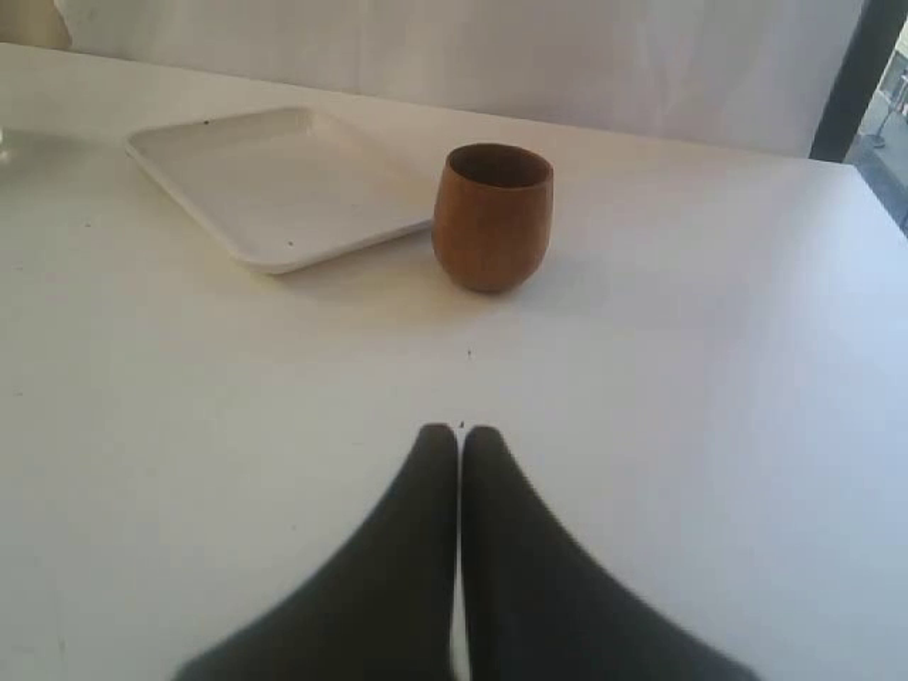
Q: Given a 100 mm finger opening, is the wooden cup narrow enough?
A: Yes
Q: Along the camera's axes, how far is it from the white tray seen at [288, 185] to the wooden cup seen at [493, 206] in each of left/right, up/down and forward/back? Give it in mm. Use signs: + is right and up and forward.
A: (150, -38, -144)
